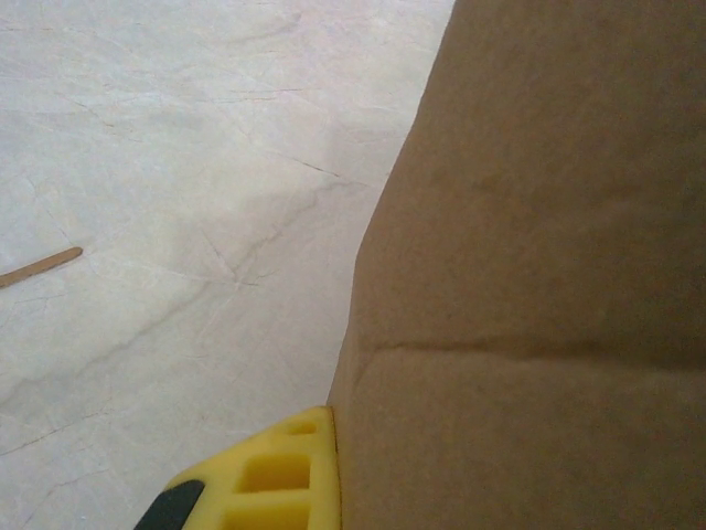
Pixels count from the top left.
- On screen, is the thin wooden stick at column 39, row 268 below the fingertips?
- No.
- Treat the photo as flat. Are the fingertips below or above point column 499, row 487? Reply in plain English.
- The fingertips appear above point column 499, row 487 in the photo.
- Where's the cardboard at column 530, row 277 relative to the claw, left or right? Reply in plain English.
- The lateral correction needed for the cardboard at column 530, row 277 is to the right.
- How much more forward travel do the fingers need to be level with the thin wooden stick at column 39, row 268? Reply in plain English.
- For the fingertips to be even with the thin wooden stick at column 39, row 268, the arm must advance 2.5 inches.
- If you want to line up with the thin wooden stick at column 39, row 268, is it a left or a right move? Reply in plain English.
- The thin wooden stick at column 39, row 268 is positioned to the gripper's left.
